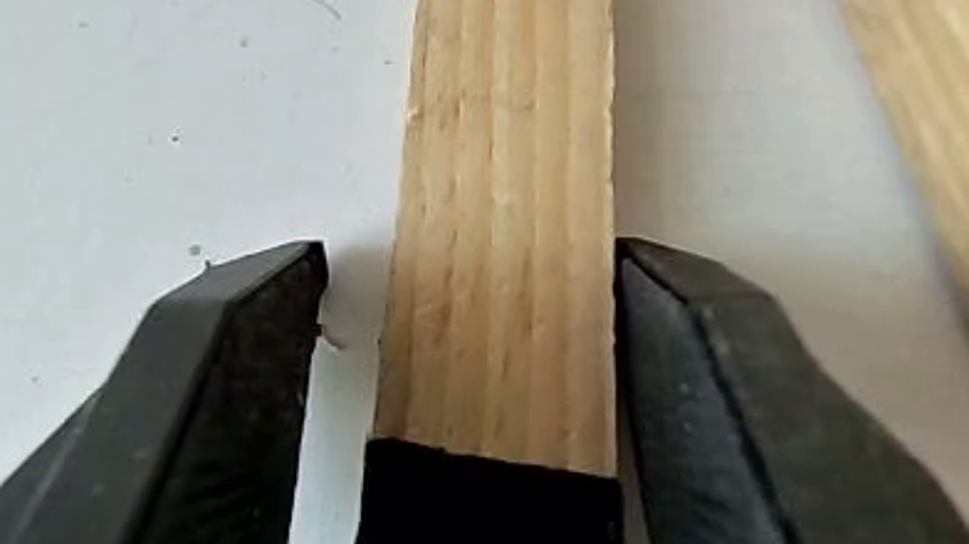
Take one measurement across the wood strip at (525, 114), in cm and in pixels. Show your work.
Physical span ≈ 2.7 cm
Opposite edges: (409, 114), (609, 114)
Span in pixels = 609 − 409 = 200 px
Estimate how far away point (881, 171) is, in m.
0.111
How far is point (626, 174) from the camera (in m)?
0.114
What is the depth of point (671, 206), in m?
0.112
